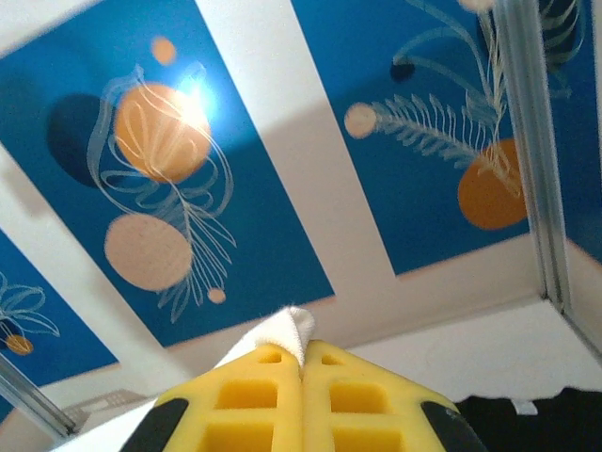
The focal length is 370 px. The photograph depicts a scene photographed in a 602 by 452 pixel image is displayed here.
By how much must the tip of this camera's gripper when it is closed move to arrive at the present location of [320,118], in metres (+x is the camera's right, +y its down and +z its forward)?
(0.032, -0.203, 0.488)

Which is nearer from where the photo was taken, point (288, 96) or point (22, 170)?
point (288, 96)

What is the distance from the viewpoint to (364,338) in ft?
2.586

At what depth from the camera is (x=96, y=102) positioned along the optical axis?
1.917 feet

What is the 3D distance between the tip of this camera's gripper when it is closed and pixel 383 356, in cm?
69.0

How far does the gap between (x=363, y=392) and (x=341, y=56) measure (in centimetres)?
54.8

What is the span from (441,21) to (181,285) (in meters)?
0.642

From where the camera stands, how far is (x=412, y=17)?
513 millimetres

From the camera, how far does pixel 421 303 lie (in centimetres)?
74.0

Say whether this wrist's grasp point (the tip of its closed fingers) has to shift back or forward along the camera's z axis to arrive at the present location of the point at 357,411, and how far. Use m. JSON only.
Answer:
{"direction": "back", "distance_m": 0.021}

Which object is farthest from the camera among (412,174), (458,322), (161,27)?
(458,322)

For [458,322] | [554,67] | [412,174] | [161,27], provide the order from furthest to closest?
[458,322]
[412,174]
[161,27]
[554,67]

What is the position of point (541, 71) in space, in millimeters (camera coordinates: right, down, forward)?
(334, -214, 505)

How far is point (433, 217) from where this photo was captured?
0.652 meters

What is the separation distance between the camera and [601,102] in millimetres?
421

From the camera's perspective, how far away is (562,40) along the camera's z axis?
0.446 meters

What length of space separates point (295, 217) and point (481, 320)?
40.5 centimetres

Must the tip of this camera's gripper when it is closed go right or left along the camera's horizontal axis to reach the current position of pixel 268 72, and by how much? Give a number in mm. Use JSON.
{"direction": "left", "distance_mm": 47}

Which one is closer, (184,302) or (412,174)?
(412,174)

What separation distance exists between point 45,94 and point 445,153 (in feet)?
2.124

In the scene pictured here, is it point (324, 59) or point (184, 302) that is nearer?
point (324, 59)

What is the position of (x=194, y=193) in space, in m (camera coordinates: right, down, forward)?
(-0.185, -0.057, 0.651)

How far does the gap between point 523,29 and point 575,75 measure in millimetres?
101

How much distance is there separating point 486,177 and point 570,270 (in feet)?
0.737

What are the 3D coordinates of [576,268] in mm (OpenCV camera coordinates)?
(466, 72, 616)

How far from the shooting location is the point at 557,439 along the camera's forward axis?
1.498ft

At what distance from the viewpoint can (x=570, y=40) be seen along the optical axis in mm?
434
